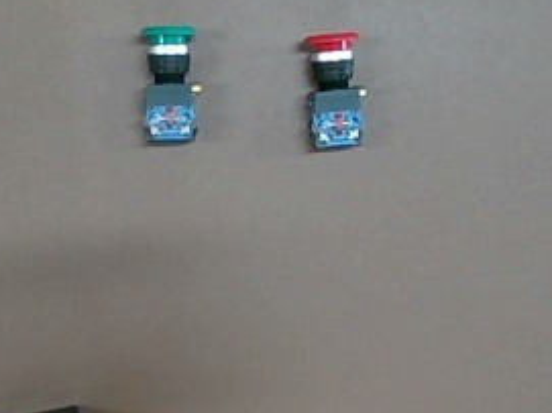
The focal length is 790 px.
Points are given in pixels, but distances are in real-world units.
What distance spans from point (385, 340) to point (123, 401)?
8.32 inches

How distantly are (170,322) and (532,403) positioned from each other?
0.296 m

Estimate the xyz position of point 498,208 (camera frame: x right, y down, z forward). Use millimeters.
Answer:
(166, 3, 607)

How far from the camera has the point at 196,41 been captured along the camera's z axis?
0.578 m

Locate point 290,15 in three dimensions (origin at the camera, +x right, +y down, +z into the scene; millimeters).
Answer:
(9, -134, 581)

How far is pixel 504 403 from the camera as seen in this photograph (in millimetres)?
624

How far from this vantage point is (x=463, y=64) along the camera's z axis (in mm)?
593

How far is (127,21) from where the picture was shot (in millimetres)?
573

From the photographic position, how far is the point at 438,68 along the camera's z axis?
0.593 m

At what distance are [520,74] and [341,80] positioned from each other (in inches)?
5.34

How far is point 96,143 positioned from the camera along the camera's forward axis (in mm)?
580

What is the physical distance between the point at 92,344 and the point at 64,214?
10.2cm

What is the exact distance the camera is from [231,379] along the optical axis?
0.606m

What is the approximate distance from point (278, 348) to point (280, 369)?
1.7 centimetres

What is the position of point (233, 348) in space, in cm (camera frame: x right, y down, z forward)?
(-3.3, 11.1, 60.4)

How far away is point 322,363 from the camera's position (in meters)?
0.610

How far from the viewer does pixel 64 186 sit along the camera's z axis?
22.89 inches
